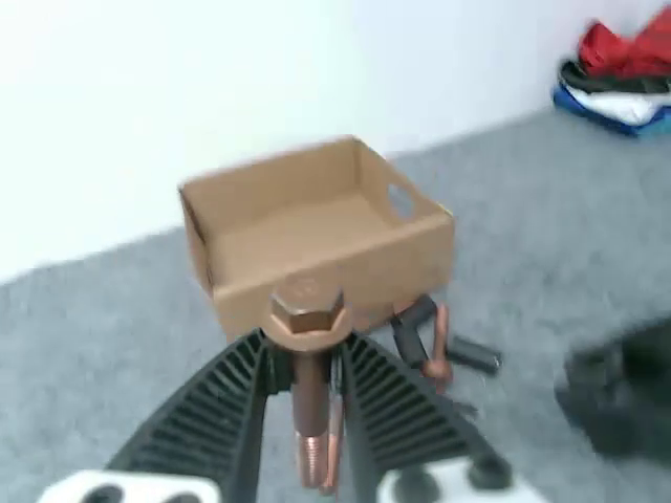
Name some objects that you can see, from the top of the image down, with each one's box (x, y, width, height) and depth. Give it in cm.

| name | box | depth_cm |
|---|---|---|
| red cloth | [579, 6, 92, 72] | 63.4 |
| black cloth | [559, 60, 112, 34] | 64.8 |
| blue cloth | [553, 85, 118, 52] | 57.5 |
| white cloth | [565, 86, 106, 40] | 57.0 |
| brown cardboard box | [180, 137, 274, 204] | 52.4 |
| black cylinder | [396, 294, 41, 35] | 36.4 |
| black cylinder | [391, 318, 37, 51] | 33.1 |
| black cylinder | [446, 336, 56, 39] | 33.1 |

